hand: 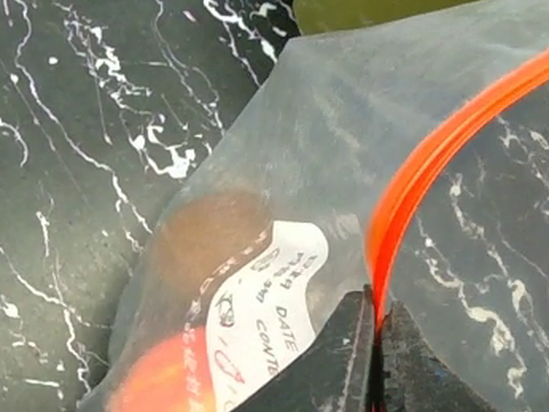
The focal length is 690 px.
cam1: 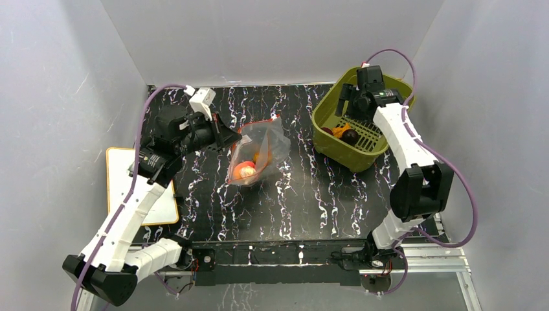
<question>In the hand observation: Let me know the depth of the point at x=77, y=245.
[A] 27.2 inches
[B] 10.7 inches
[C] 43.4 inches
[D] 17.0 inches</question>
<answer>[D]</answer>
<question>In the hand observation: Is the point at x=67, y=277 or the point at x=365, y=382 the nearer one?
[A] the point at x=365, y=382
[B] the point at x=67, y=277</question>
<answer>[A]</answer>
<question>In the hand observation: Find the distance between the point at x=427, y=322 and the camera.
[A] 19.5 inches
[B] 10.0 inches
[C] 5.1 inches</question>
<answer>[A]</answer>
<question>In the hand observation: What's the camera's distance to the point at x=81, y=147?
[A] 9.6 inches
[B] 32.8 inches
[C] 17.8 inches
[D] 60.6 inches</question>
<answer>[C]</answer>
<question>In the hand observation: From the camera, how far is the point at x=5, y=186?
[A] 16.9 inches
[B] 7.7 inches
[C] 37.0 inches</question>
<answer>[A]</answer>
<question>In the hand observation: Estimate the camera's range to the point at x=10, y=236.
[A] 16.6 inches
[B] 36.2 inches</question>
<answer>[A]</answer>
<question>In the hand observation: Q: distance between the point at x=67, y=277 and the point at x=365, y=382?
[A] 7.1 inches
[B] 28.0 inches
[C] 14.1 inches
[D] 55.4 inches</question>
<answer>[C]</answer>
